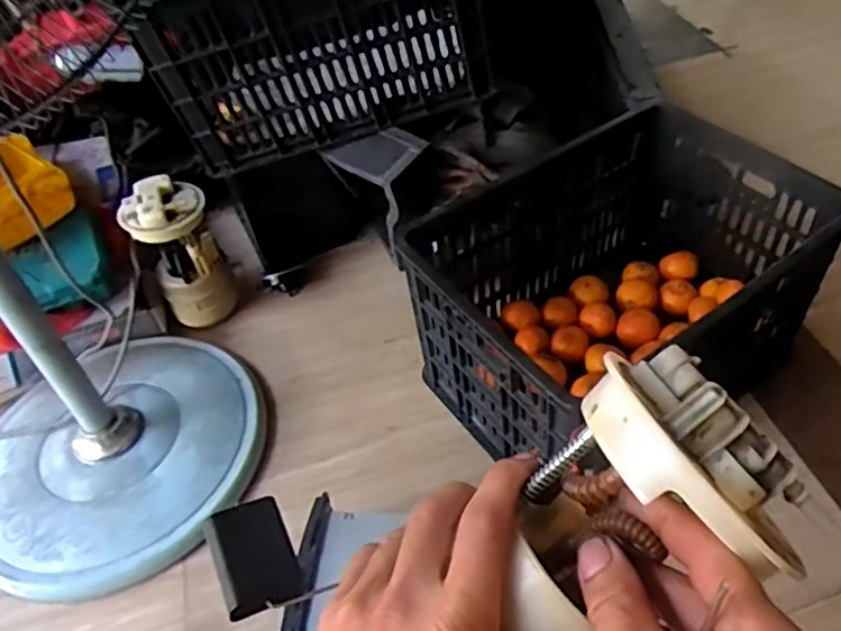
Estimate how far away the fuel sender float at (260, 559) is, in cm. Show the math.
Opposite edges: (236, 506), (268, 608)
True size ≈ 5.4 cm
Apparent size = √((268 − 236)² + (608 − 506)²) = 107 px
Focal length ≈ 670 px
Distance = focal length × true size / apparent size = 670 × 5.4 / 107 = 33.8 cm
